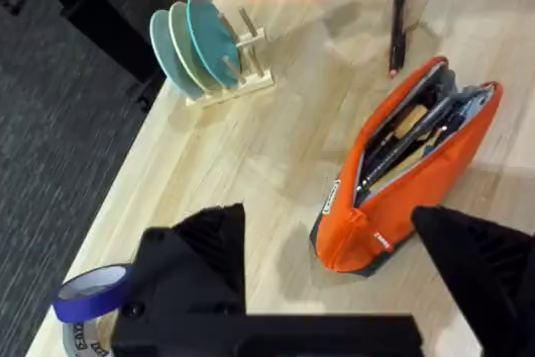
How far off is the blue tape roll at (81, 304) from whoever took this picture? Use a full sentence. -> In this image, the depth of the blue tape roll at (81, 304) is roughly 39.9 cm.
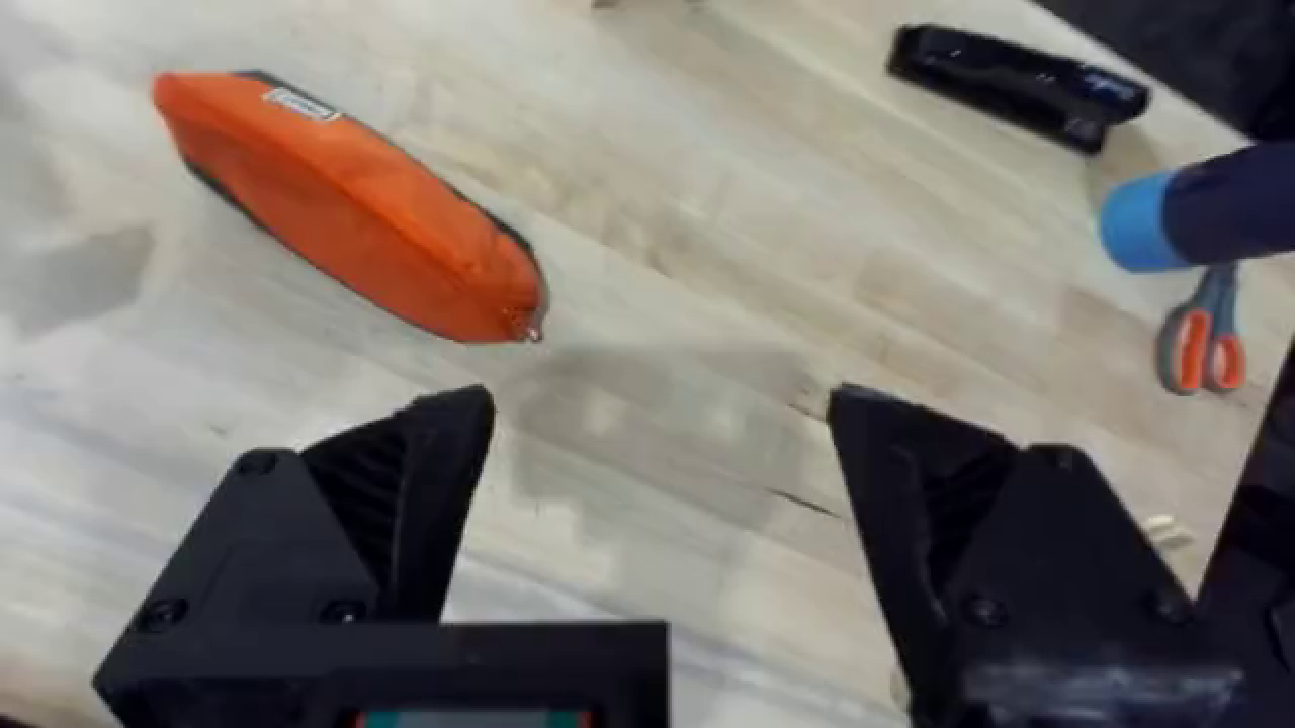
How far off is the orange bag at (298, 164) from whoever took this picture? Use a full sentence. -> In this image, the depth of the orange bag at (298, 164) is roughly 38.3 cm.
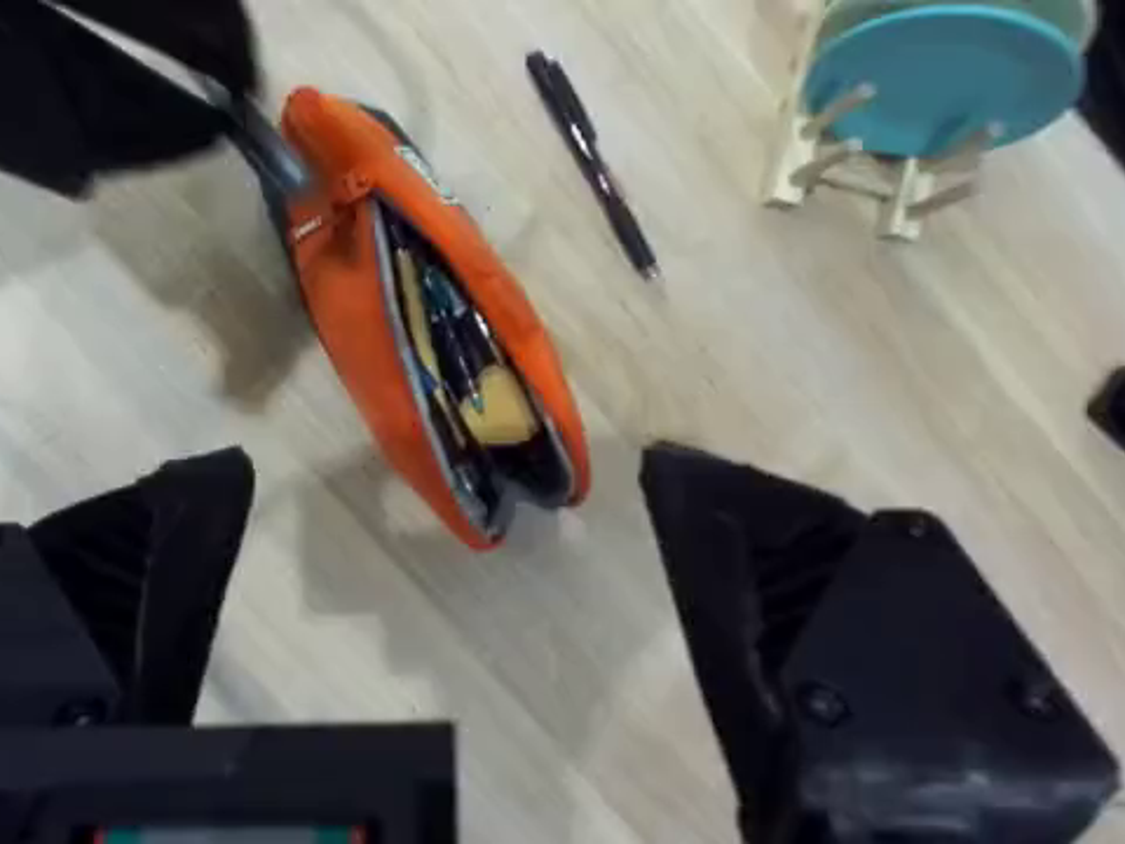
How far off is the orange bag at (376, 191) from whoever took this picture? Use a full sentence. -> In this image, the depth of the orange bag at (376, 191) is roughly 35.3 cm.
